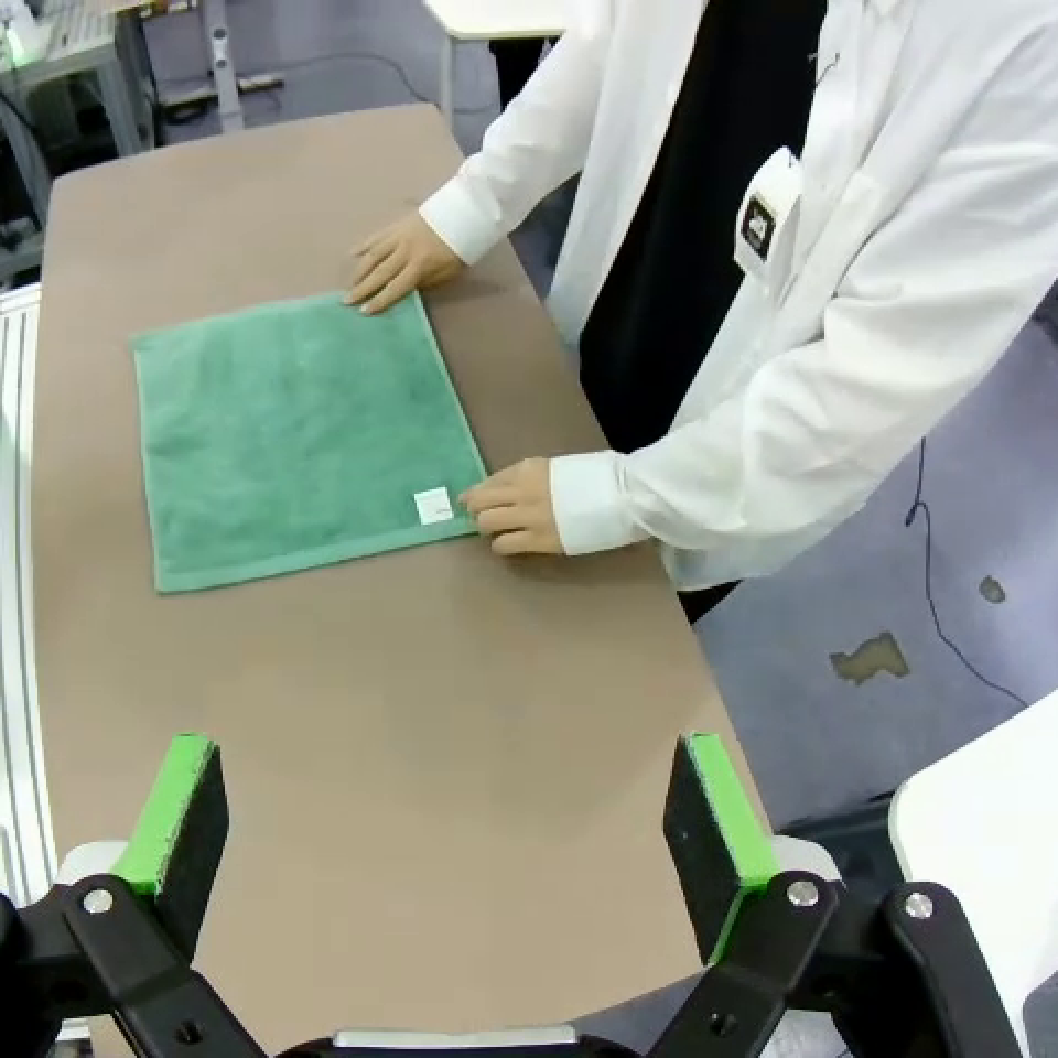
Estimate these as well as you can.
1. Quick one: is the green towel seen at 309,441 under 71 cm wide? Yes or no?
yes
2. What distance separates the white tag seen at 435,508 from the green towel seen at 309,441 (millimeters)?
149 mm
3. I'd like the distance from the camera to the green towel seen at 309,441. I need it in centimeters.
About 80.3 cm from the camera.
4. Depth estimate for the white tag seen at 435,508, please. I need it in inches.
30.2 in or so.
